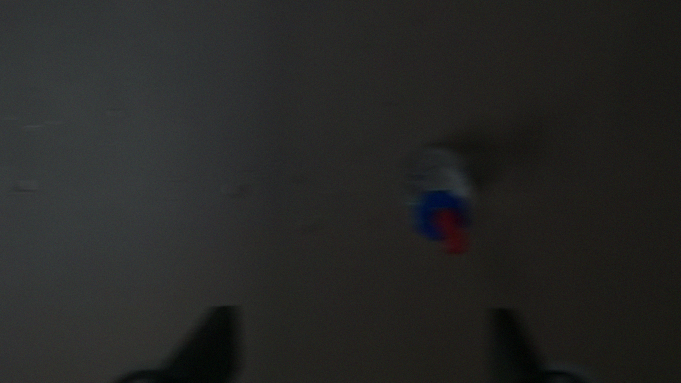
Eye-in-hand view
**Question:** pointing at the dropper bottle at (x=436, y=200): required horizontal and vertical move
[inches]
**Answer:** right: 1.5, then up: 0.0

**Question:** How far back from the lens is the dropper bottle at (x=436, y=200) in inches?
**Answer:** 12.9

